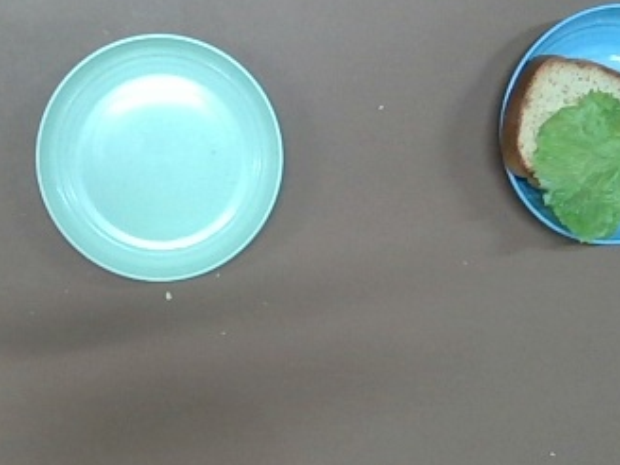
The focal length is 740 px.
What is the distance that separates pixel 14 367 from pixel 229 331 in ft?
0.617

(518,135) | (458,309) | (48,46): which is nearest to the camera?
(48,46)

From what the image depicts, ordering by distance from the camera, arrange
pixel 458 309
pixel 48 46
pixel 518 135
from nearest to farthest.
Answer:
pixel 48 46, pixel 518 135, pixel 458 309

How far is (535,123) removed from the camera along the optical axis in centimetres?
61.1

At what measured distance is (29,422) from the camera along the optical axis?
0.610m

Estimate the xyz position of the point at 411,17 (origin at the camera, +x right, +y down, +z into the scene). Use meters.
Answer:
(0.082, -0.179, 0.623)

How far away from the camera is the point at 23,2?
560mm

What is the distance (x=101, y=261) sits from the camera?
583 millimetres

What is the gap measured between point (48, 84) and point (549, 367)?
502mm

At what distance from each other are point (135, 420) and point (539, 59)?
17.86 inches

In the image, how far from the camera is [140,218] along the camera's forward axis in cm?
59.6

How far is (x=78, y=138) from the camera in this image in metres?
0.575

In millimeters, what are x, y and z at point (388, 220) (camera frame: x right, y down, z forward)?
(65, -11, 644)

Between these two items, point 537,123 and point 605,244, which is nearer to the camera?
point 537,123

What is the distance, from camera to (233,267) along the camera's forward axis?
0.625 m

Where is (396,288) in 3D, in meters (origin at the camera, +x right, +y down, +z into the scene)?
(0.072, 0.048, 0.655)

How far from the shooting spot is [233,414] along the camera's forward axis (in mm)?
644

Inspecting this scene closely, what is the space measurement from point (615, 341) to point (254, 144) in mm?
371

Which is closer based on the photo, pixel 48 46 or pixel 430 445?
pixel 48 46

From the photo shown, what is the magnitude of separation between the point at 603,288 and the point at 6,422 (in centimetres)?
53.7

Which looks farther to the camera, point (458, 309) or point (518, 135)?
point (458, 309)

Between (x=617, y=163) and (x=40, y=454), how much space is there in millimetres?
536

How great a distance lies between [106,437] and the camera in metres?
0.625
